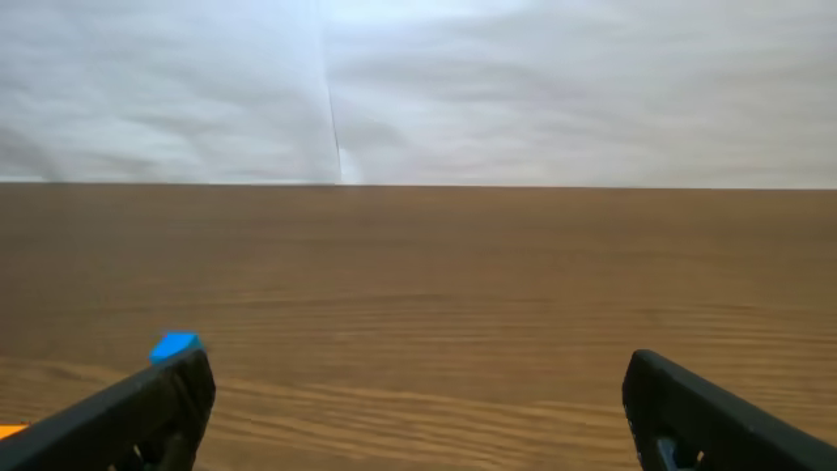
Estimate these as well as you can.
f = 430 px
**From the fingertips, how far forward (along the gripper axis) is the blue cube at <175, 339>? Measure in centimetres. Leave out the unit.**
19.2

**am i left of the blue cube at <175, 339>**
no

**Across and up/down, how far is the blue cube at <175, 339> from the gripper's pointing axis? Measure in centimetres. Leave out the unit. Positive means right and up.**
(-20.2, -16.4)

